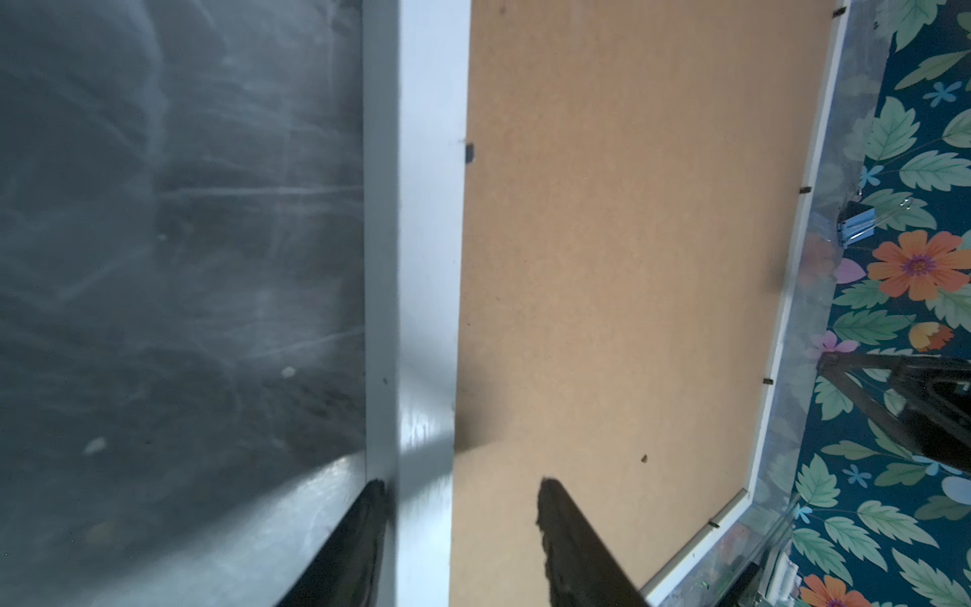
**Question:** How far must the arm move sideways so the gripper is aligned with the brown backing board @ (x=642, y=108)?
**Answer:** Maybe 6.8 cm right.

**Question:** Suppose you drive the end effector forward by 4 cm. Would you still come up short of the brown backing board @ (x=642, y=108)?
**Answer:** yes

